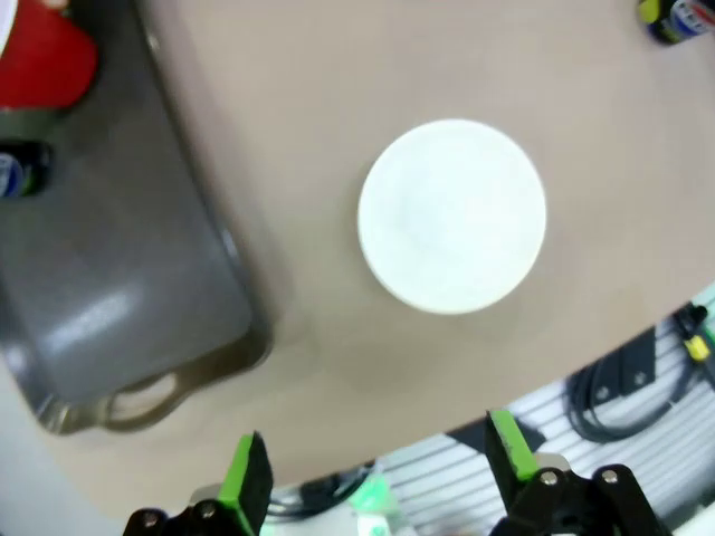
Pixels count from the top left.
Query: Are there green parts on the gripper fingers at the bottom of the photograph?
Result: Yes, there are.
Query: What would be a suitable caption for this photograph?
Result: A round white dish rests on a beige surface beside a metal tray.
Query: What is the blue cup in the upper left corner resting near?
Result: The cup in the upper left corner is red rather than blue, and it is at the metal tray.
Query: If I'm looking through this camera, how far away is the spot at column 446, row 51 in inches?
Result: The spot at column 446, row 51 sits about 10.4 inches away.
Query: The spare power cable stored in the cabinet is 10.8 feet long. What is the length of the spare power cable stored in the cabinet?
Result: The spare power cable is 10.8 feet long.
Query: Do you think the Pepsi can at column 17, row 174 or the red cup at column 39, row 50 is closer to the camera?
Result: That would be the red cup.
